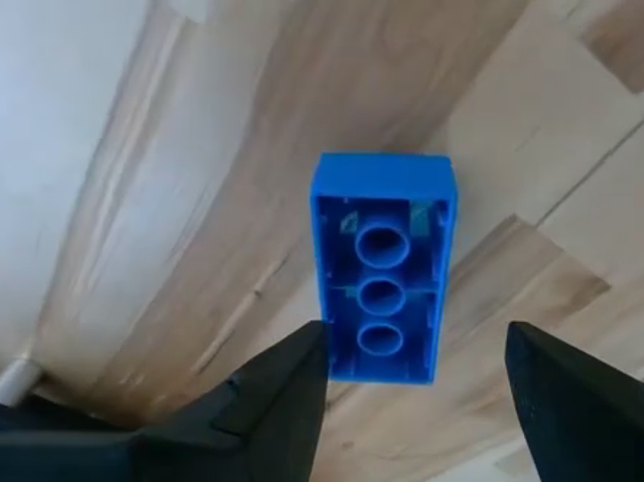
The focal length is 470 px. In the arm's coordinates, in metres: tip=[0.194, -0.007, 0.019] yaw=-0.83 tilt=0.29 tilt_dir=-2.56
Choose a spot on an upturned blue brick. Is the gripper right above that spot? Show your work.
Upturned blue brick: at (383, 270)
Going straight down, the gripper lands at: (425, 303)
Error right in the image ~ -0.011 m
Error up in the image ~ 0.010 m
Image right, in the arm's axes = (cos(yaw), sin(yaw)) = (cos(-0.83), sin(-0.83)) = (0.675, -0.738)
Image up, in the arm's axes = (-sin(yaw), cos(yaw)) = (0.738, 0.675)
Move = error right * image right + error up * image up = -0.011 * (0.675, -0.738) + 0.010 * (0.738, 0.675) = (0.000, 0.015) m
Target = tip + move = (0.194, -0.007) + (0.000, 0.015) = (0.194, 0.008) m
Length of the move = sqrt(0.000**2 + 0.015**2) = 0.015 m
Lined up (within 0.02 m)? 0.015 < 0.02, so yes
